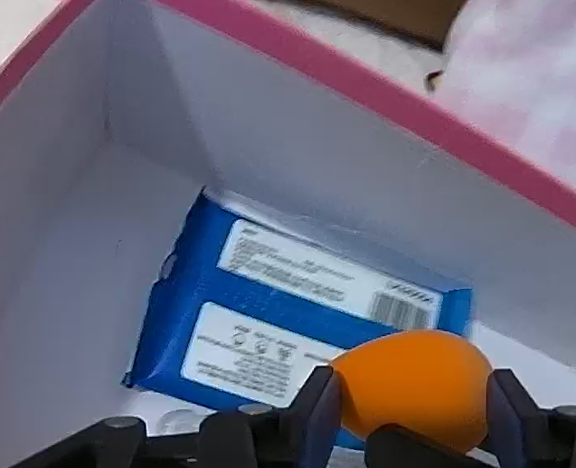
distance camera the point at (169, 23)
Around 169 millimeters
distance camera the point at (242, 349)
Around 218 millimeters
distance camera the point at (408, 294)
Around 238 millimeters
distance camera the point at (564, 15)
Around 202 millimeters
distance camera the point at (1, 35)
Around 262 millimeters
